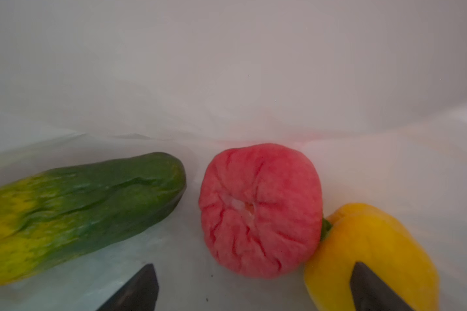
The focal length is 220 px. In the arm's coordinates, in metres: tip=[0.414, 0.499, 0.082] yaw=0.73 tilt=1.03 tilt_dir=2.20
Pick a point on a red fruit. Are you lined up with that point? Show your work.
Red fruit: at (260, 200)
Going straight down, the gripper lands at: (247, 279)
Offset right in the image ≈ 0.003 m
Offset up in the image ≈ 0.031 m
Image right, in the arm's axes = (cos(yaw), sin(yaw)) = (cos(0.73), sin(0.73)) = (0.745, 0.667)
Image up, in the arm's axes = (-sin(yaw), cos(yaw)) = (-0.667, 0.745)
Move = offset right × image right + offset up × image up = 0.003 × (0.745, 0.667) + 0.031 × (-0.667, 0.745) = (-0.018, 0.025) m
New position = tip + move = (0.414, 0.499) + (-0.018, 0.025) = (0.396, 0.524) m
Distance to move = √((-0.018)² + 0.025²) = 0.031 m
Lined up (within 0.02 m)? 0.031 ≥ 0.02, so no
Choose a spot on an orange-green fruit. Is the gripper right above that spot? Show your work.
Orange-green fruit: at (49, 218)
Going straight down, the gripper lands at: (247, 279)
Offset right in the image ≈ -0.093 m
Offset up in the image ≈ 0.021 m
Image right, in the arm's axes = (cos(yaw), sin(yaw)) = (cos(0.73), sin(0.73)) = (0.745, 0.667)
Image up, in the arm's axes = (-sin(yaw), cos(yaw)) = (-0.667, 0.745)
Move = offset right × image right + offset up × image up = -0.093 × (0.745, 0.667) + 0.021 × (-0.667, 0.745) = (-0.083, -0.046) m
New position = tip + move = (0.414, 0.499) + (-0.083, -0.046) = (0.331, 0.453) m
Distance to move = √((-0.083)² + (-0.046)²) = 0.095 m
Lined up (within 0.02 m)? 0.095 ≥ 0.02, so no
